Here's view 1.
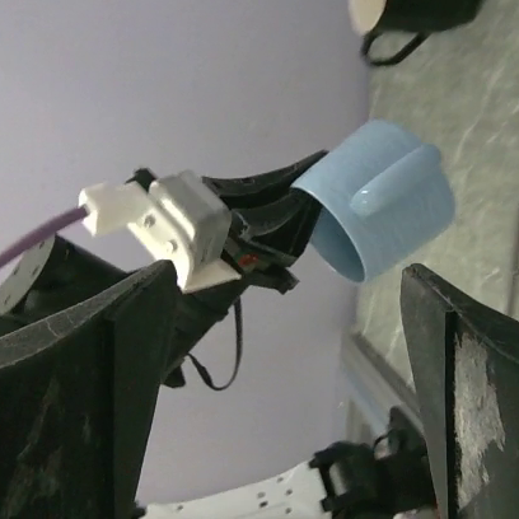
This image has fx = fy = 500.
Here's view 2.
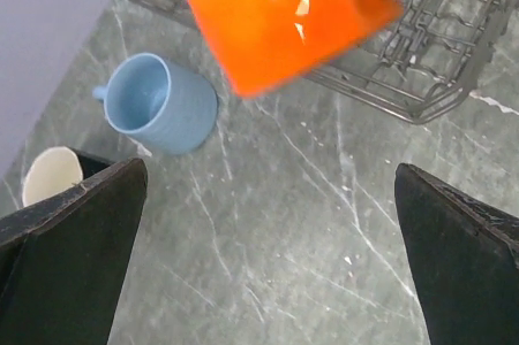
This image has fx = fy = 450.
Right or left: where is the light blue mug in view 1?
right
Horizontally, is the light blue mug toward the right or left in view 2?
left
